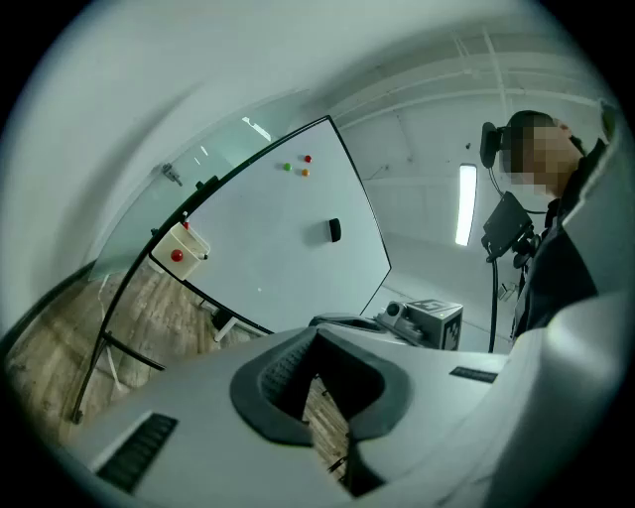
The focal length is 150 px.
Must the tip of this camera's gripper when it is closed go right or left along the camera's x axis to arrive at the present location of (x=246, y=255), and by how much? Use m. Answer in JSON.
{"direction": "left", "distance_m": 0.256}

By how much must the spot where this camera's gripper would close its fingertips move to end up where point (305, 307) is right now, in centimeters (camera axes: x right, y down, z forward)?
(-6.6, 21.3, 59.9)

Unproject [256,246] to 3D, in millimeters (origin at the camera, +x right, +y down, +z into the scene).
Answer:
(-216, -23, 513)

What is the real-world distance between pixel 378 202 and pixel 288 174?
2.993 metres

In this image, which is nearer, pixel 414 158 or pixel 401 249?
pixel 414 158

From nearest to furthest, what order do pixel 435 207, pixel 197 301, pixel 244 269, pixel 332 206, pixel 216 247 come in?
pixel 216 247, pixel 244 269, pixel 332 206, pixel 197 301, pixel 435 207

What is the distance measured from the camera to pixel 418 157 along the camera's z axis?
1776mm

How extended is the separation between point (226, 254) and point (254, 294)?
0.187 meters

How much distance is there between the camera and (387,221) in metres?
3.245

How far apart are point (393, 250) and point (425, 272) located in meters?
0.881

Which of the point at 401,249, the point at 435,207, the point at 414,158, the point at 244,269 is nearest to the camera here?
the point at 244,269

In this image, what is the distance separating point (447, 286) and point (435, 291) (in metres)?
0.268

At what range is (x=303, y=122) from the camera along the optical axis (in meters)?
1.544

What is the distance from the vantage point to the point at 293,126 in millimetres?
1476

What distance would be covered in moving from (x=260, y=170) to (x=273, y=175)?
0.049 meters

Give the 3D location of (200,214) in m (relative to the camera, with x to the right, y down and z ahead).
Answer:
(-0.356, -0.117, 0.386)

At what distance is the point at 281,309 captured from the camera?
0.632m

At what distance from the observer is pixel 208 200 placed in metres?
0.390

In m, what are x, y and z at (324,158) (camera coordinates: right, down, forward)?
(0.034, -0.410, 0.584)

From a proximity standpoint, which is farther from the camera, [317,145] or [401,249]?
[401,249]

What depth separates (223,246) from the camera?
0.446 meters

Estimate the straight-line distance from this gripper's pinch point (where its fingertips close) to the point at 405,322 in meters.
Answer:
0.112

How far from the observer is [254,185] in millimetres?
459

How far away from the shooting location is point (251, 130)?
41.44 inches

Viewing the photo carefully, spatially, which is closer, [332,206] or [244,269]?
[244,269]

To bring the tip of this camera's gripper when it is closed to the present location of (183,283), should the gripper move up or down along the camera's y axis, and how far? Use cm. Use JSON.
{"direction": "down", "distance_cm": 4.3}

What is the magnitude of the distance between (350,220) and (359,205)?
10.5 cm
